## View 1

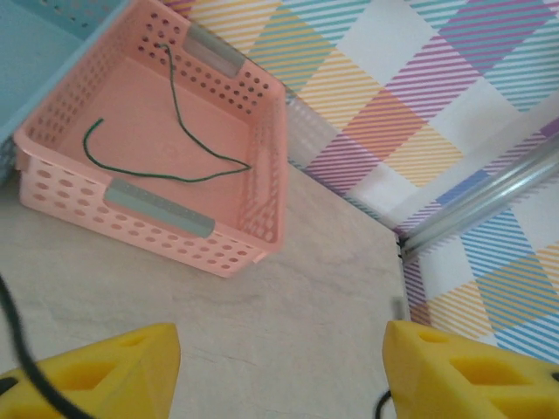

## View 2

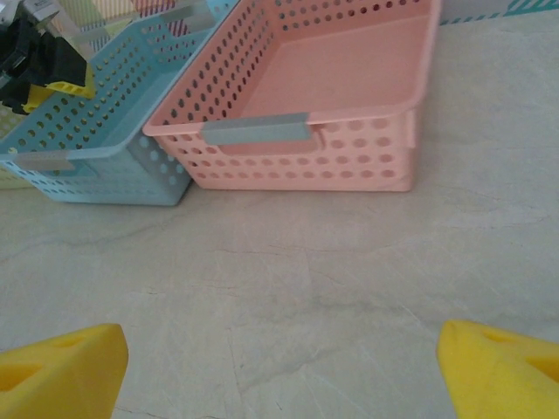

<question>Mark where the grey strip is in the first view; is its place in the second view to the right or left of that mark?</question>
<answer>right</answer>
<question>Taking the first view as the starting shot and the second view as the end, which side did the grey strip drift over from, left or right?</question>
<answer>left</answer>
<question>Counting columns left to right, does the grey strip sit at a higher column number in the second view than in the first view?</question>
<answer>yes</answer>
